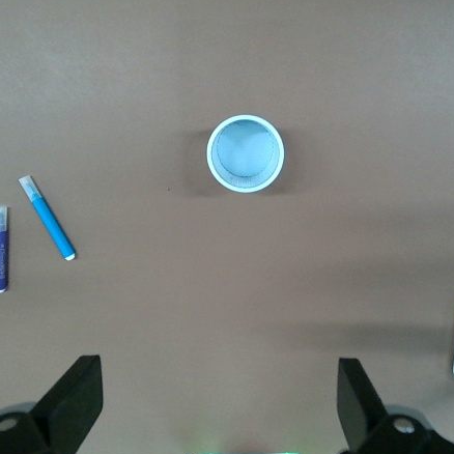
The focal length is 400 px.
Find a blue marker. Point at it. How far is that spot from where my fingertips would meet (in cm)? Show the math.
Where the fingertips would meet: pixel (224, 367), depth ≈ 16.4 cm
Blue marker: pixel (28, 186), depth ≈ 56.5 cm
Forward = object depth − fingertip depth = 56.5 − 16.4 = 40.1 cm
Right of the fingertips ≈ -30.5 cm
Down from the fingertips ≈ -11.0 cm
Distance = √(forward² + right² + down²) = √(40.1² + (-30.5)² + (-11.0)²) = 51.6 cm
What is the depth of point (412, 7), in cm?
52.4
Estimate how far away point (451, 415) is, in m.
0.68
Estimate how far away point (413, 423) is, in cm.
10.4
